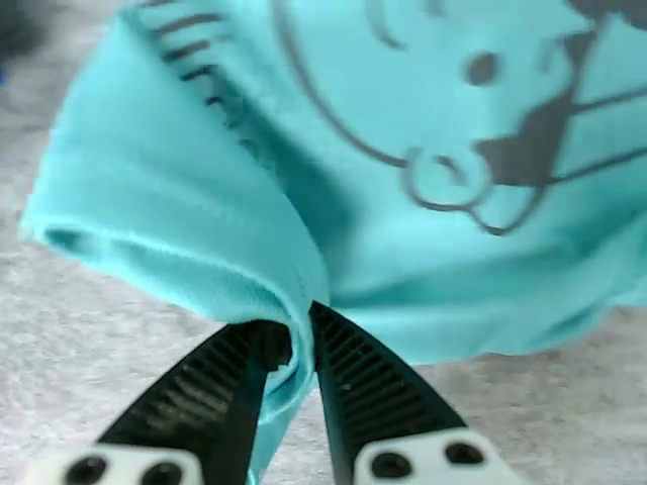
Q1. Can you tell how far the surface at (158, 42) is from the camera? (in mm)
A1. About 127 mm

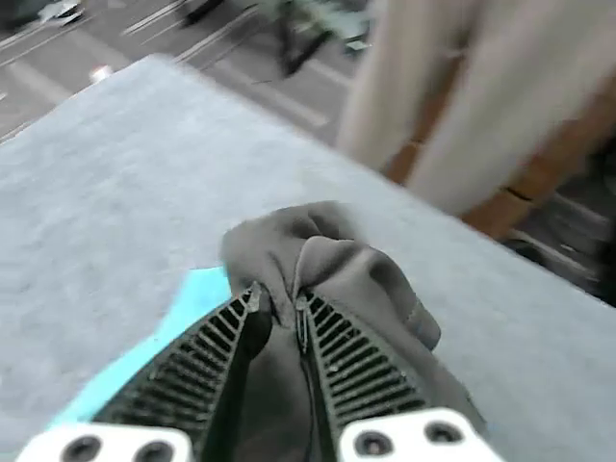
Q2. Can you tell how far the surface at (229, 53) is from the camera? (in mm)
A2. About 1579 mm

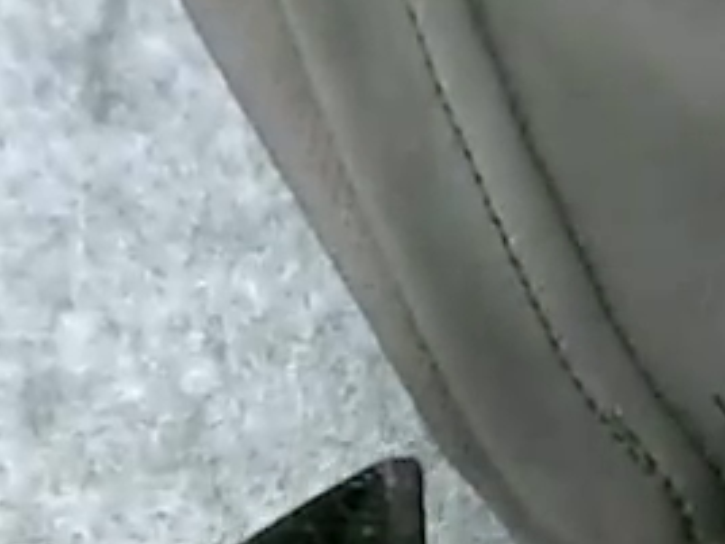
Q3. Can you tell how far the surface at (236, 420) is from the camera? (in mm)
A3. About 145 mm

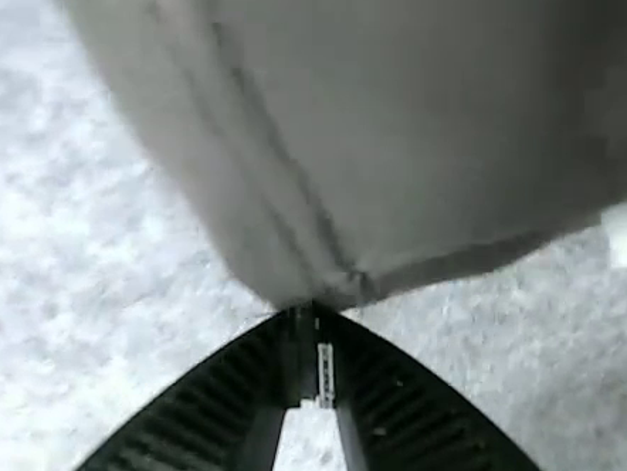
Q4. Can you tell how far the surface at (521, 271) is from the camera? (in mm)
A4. About 143 mm

